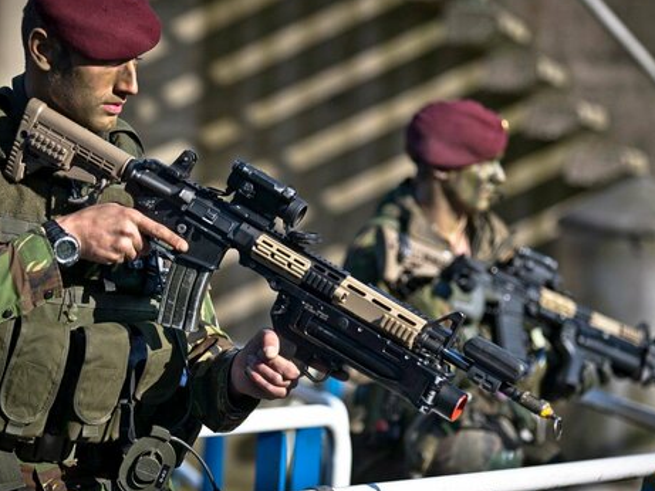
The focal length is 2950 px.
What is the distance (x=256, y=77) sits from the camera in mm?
15622

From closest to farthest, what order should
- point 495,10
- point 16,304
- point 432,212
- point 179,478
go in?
1. point 16,304
2. point 432,212
3. point 179,478
4. point 495,10

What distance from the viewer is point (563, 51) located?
53.4ft

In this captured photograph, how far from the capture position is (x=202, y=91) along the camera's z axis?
1553cm

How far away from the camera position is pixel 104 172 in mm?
5704

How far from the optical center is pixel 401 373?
19.3 ft

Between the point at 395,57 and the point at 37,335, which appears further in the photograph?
the point at 395,57

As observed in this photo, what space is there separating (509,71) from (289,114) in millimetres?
1525

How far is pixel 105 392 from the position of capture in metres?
5.64

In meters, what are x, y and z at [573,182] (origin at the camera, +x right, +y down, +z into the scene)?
(1.23, -0.32, 14.82)

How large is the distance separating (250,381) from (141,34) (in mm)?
700

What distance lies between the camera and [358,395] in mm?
8900

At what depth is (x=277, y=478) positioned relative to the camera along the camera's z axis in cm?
743

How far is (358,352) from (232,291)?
9.68 metres

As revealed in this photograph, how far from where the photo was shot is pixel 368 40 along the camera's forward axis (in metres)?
15.6

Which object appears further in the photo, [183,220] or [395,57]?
[395,57]

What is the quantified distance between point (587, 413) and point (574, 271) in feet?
3.04

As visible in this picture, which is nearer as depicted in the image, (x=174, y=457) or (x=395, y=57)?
(x=174, y=457)

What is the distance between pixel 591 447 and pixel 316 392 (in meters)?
4.74

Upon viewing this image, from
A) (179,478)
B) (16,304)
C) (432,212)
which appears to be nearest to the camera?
(16,304)

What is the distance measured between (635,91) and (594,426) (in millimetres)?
4109

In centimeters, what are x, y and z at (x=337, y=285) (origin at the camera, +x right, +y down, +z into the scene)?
(2, 8, 588)

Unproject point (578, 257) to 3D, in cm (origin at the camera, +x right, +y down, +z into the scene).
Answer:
(112, 5, 1310)
